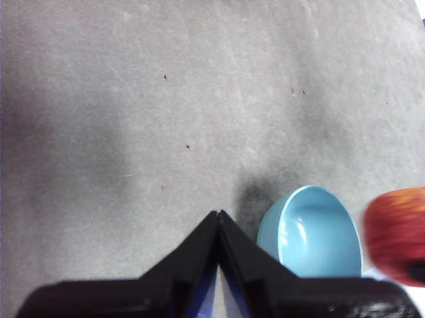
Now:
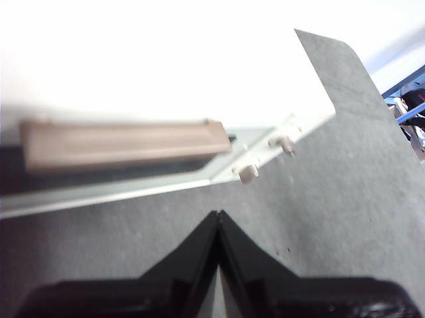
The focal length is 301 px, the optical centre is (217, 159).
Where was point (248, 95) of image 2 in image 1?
out of view
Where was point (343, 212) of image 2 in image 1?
[362, 85]
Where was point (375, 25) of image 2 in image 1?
out of view
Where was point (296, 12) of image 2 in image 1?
out of view
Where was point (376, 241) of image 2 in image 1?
[389, 123]
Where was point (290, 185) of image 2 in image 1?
[314, 37]
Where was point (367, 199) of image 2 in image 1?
[387, 84]
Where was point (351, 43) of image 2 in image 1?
out of view
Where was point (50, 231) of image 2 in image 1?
out of view
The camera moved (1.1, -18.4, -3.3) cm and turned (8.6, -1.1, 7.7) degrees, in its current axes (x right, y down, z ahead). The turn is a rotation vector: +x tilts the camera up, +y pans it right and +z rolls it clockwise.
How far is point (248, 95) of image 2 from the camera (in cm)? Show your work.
Same point in image 1: out of view, so can't triangulate
Depth ≈ 25.2 cm
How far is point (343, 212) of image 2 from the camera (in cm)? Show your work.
Same point in image 1: (362, 85)
Lens distortion: small
Without the rotation = (362, 85) rotated by (-8.6, 1.1, -7.7) degrees = (357, 112)
Shift in y = 112 - 212 = -100 px
Pixels from centre = 112 - 159 = -47 px
Depth = (focal length · move down - pixels from centre · move ahead) / shift = (301 · (-18.4) - (-47) · (-3.3)) / (-100) = (-5538.4 - 155.1) / (-100) = -5693.5 / (-100) = 56.9 cm
